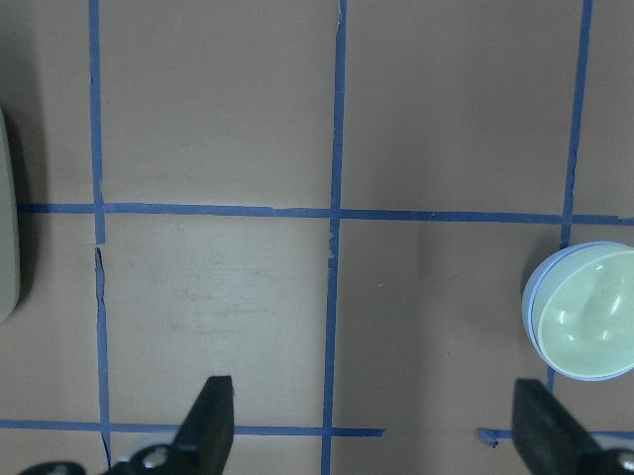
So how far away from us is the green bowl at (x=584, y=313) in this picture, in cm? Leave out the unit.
47.2
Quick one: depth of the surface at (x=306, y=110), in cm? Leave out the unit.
46.1
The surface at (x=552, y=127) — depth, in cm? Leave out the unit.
46.5
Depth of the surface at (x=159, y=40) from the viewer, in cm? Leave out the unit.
45.1
